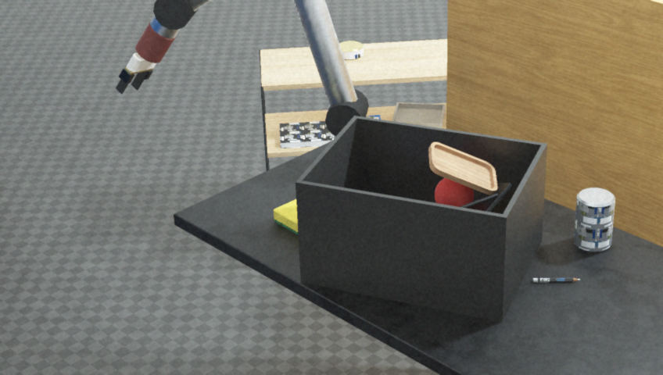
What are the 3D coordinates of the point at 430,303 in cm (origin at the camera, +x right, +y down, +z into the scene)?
(18.3, 21.5, 224.9)

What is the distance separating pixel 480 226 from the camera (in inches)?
83.81

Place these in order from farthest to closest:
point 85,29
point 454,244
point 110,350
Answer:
point 85,29 → point 110,350 → point 454,244

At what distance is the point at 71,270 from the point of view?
4158mm

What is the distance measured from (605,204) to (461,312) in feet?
1.220

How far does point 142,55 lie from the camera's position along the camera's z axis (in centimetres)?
269.1

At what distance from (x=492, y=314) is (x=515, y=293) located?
0.096 metres

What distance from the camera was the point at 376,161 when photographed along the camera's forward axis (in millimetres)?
2499

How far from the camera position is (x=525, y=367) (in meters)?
2.086

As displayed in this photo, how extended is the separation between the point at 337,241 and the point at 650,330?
589 mm

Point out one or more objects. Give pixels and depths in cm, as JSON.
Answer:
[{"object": "tray", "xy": [462, 168], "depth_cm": 232.7}, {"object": "can", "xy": [594, 219], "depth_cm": 236.2}]

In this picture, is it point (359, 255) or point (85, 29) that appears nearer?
point (359, 255)

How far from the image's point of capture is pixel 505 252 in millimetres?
2136

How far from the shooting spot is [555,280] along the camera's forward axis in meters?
2.309

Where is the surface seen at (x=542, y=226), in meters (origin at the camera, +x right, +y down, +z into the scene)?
(0.435, 0.080, 2.497)

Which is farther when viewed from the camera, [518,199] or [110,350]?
[110,350]

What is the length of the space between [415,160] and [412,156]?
0.034 ft

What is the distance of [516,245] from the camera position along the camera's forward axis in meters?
2.216
